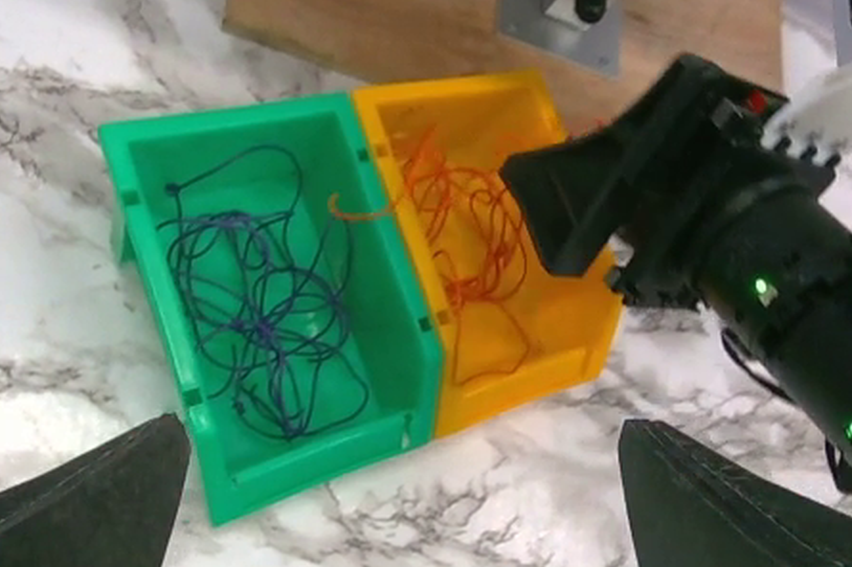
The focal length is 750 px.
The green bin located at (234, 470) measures 4.8 inches across.
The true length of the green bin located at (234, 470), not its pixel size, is 7.1 inches.
